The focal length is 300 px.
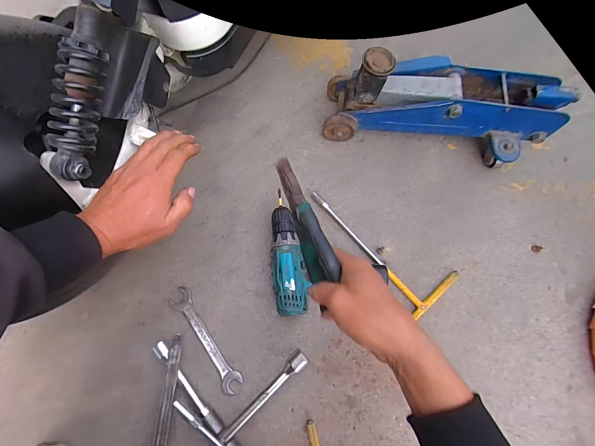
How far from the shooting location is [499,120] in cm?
52.5

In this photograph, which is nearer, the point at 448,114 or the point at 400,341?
the point at 400,341

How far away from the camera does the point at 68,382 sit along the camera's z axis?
497 mm

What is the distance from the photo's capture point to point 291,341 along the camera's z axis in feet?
1.685

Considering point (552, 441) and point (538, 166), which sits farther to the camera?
point (538, 166)

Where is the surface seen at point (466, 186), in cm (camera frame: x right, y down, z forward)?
(32.3, -7.1, 58.6)

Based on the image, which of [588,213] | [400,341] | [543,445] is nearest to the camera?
[400,341]

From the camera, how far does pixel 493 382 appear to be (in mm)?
502

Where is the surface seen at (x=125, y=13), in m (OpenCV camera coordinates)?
(-0.223, -0.271, 0.376)

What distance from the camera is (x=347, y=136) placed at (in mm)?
586

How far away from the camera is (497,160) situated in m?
0.560

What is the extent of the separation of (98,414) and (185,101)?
0.594 meters

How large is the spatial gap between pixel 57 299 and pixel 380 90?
24.45 inches

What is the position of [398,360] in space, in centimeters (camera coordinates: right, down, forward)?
(8.4, 11.4, 25.7)

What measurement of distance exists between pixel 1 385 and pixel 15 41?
1.748 feet

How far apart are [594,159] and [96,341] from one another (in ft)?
3.126

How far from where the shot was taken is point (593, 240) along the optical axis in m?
0.548

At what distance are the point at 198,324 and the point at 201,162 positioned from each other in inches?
12.05

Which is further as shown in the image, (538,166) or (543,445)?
(538,166)

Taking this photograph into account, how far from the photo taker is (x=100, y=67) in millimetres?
311

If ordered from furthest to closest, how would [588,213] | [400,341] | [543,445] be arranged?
1. [588,213]
2. [543,445]
3. [400,341]

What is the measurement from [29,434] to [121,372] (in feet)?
0.503

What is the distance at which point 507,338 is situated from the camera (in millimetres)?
517
